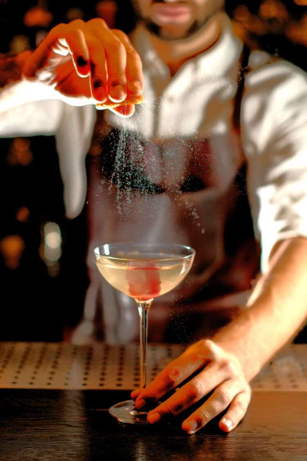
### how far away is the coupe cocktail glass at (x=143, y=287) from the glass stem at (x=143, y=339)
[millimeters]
approx. 49 mm

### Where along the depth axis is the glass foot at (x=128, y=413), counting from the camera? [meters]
approx. 0.768 m

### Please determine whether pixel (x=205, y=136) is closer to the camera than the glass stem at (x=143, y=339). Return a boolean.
false

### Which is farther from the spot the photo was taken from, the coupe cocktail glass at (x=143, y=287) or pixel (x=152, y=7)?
pixel (x=152, y=7)

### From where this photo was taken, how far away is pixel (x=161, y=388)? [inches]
approx. 30.8 in

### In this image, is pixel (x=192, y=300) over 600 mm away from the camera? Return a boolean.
true

